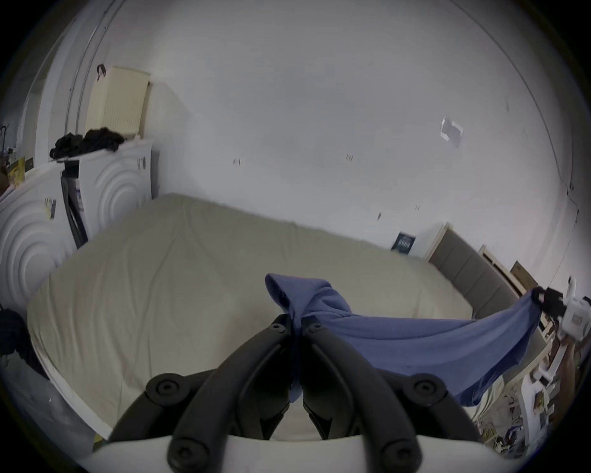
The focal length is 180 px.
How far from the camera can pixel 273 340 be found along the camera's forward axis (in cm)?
7.6

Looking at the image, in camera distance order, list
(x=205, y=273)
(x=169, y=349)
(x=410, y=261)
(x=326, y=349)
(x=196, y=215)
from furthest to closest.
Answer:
(x=410, y=261) → (x=196, y=215) → (x=205, y=273) → (x=169, y=349) → (x=326, y=349)

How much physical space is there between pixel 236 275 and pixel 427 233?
1393mm

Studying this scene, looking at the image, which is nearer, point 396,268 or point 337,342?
point 337,342

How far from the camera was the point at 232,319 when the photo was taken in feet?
1.41

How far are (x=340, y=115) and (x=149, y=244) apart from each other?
1134 millimetres

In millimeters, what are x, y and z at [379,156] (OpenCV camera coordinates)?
(511, -487, 943)

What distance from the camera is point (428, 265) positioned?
3.520 ft

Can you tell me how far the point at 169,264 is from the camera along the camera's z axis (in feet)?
1.66

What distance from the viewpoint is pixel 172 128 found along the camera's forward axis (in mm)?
867

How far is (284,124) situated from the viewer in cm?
88.7

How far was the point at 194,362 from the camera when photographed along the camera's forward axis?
0.976ft

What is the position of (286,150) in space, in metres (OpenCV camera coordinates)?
(-0.050, -0.499, 0.959)

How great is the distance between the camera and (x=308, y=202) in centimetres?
110.6

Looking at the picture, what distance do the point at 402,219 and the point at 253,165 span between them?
1.06m

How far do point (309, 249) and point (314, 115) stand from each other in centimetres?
74.6

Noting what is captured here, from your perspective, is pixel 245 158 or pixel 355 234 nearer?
pixel 245 158

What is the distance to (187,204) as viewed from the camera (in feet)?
2.96

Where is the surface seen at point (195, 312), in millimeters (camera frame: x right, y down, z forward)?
(-271, 206, 407)

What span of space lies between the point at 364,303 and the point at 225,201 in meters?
1.01

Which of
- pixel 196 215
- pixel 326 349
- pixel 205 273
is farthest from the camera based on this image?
pixel 196 215

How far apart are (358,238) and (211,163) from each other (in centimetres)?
110.7

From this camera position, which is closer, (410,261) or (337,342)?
(337,342)
